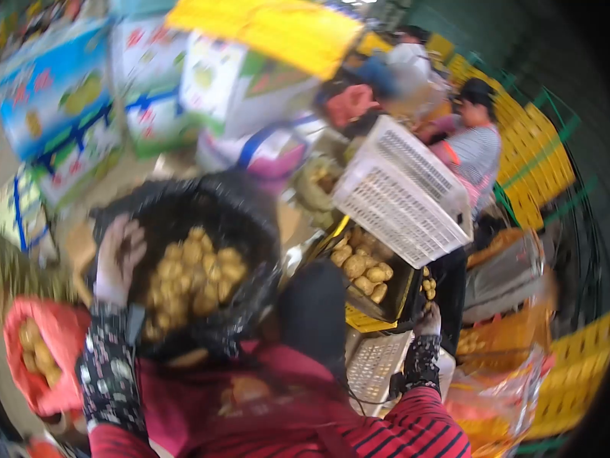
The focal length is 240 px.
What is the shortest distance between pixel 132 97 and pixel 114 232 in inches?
26.09

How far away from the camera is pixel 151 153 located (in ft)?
2.853

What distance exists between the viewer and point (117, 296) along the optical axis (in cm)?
27.4

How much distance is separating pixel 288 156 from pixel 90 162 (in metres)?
0.774

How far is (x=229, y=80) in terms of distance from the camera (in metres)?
0.492

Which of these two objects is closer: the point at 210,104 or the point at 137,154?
the point at 210,104

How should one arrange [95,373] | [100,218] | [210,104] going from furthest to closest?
[210,104] > [100,218] > [95,373]

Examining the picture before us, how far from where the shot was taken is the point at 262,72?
489mm

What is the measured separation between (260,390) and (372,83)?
2329 millimetres

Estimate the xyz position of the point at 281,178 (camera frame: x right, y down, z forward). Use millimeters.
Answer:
(-82, -185, 839)

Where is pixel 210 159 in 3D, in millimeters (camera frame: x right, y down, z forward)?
(-366, -280, 846)

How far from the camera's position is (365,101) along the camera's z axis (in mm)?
1363

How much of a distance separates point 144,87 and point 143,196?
19.39 inches

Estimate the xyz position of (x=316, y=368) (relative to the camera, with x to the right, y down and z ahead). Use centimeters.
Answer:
(3.2, 29.4, 43.6)

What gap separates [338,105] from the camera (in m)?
1.420

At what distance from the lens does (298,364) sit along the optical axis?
1.456ft

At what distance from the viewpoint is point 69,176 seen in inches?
20.15

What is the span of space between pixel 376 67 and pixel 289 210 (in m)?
1.998

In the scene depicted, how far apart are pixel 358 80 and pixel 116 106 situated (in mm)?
2031

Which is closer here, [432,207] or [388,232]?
[432,207]

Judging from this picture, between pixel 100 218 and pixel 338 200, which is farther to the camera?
pixel 338 200

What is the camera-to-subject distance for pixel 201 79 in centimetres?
54.0

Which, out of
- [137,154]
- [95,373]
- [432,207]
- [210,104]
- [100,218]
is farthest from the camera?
[137,154]
